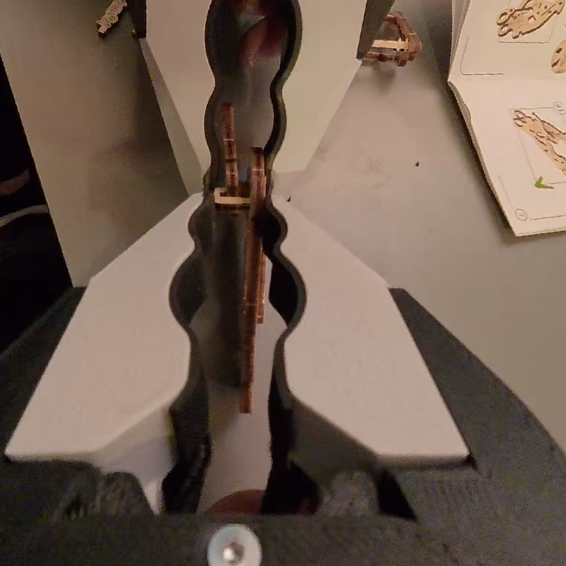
Compare pixel [220, 392] with pixel [196, 396]: which one is closer to the camera?
=> Pixel [196, 396].
How far back from the lens is pixel [451, 259]? Roughly is fine.
=> 0.21 meters.
Which is more close to camera, pixel [79, 129] or pixel [550, 3]?
=> Pixel [79, 129].
How far would I have to move to get from pixel [220, 392] to pixel [79, 129] in a straight line? Roughly is fine.
=> 0.12 meters.
Quick sanity check: pixel [347, 100] more than 0.099 meters out from the camera? Write 1 for yes and 0 for no.
=> 1
Can you tell how far pixel [522, 361] is from the camera? Roughly is fine.
=> 0.21 meters.
